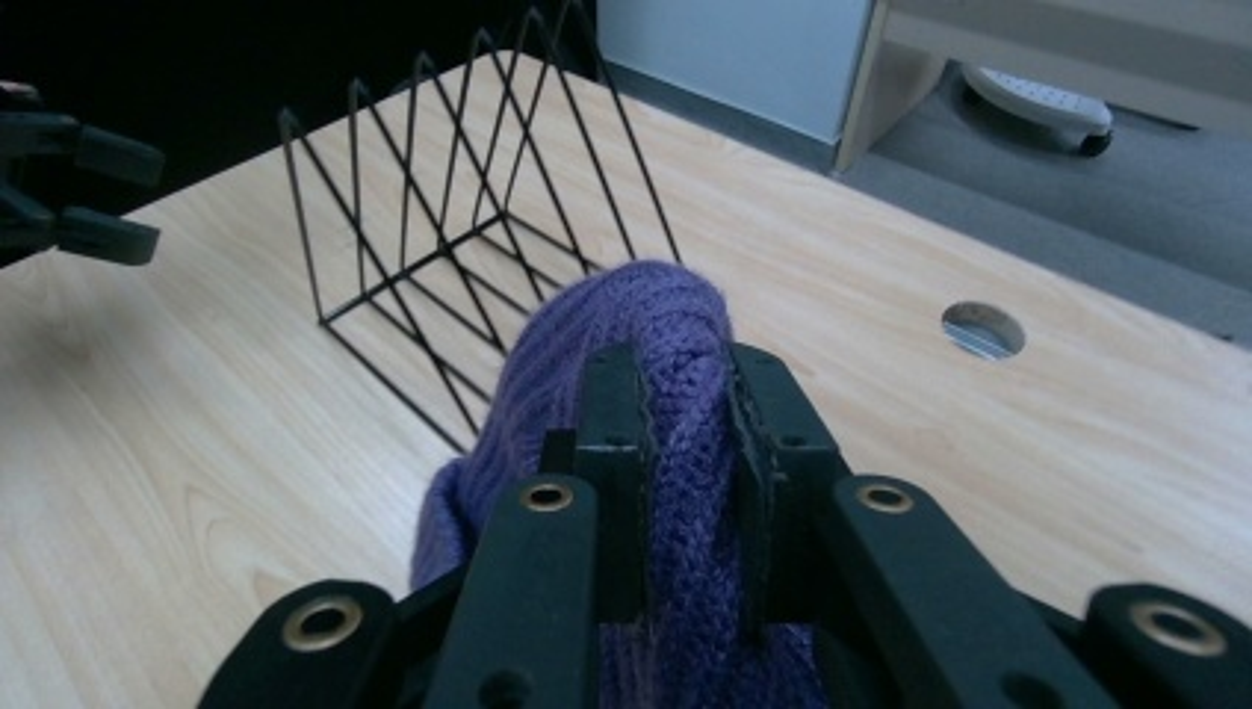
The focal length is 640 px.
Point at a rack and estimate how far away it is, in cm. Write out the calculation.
Location: (462, 214)
Edge pixels: (314, 304), (648, 169)
Size in pixels = sqrt((648 - 314)**2 + (304 - 169)**2) = 360 px
Actual size ~ 27.5 cm
Depth = focal length * actual size / size in pixels = 640 * 27.5 / 360 = 48.9 cm
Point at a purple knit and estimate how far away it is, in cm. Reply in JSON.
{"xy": [680, 660], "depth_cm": 8.5}
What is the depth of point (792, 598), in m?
0.081
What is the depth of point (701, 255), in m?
0.454
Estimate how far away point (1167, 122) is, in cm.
165.4
